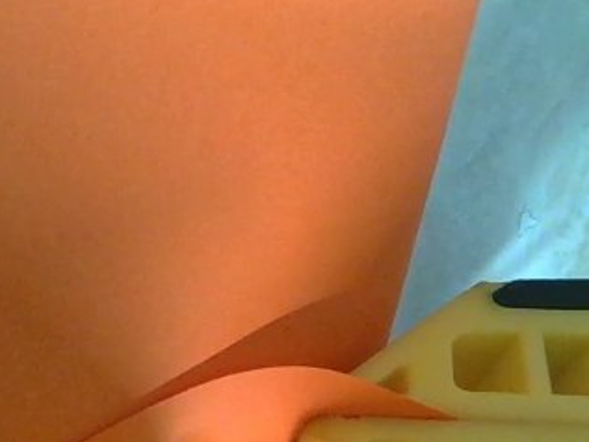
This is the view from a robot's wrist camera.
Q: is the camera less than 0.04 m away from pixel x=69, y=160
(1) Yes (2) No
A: 2
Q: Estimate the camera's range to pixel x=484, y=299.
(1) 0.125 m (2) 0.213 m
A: 1
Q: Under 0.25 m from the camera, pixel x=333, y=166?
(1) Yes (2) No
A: 1
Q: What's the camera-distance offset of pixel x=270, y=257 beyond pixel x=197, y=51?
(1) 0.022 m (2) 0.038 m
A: 1
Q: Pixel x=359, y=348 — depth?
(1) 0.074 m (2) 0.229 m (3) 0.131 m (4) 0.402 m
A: 3
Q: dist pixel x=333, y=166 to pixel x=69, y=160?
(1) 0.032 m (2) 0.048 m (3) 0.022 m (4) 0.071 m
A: 2
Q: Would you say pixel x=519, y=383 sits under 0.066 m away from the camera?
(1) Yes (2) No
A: 2
